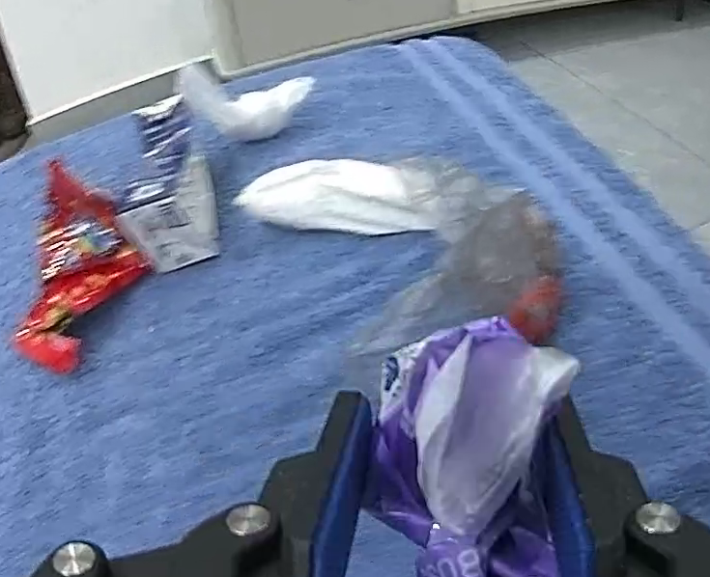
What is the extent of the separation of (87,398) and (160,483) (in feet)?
0.237

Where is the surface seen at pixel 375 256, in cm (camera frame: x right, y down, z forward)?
(1.1, -1.7, 32.0)

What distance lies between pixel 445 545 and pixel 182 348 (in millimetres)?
227

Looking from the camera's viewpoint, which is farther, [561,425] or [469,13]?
[469,13]

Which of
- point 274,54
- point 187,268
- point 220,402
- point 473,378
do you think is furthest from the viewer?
point 274,54

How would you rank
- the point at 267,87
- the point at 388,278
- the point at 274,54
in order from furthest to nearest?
the point at 274,54
the point at 267,87
the point at 388,278

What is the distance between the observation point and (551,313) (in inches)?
9.67

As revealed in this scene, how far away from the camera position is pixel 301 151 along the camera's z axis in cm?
40.9

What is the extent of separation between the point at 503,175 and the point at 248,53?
1186mm

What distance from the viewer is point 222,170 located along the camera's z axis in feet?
1.338

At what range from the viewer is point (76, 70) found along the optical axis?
1.515m

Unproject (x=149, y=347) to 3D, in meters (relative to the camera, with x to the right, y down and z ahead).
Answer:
(-0.109, 0.032, 0.299)

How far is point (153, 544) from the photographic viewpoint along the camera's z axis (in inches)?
8.69

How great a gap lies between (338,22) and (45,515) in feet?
4.560

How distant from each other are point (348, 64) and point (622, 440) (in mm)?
402

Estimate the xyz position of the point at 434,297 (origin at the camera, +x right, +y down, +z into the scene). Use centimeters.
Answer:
(2.8, 0.3, 21.0)

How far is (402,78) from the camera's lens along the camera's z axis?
0.464 meters

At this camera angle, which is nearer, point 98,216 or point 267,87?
point 98,216

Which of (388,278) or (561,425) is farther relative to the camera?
(388,278)

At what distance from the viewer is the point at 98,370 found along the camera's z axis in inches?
11.54

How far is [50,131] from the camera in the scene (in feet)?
5.225

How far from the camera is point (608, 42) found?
62.33 inches

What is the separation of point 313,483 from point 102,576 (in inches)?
1.43
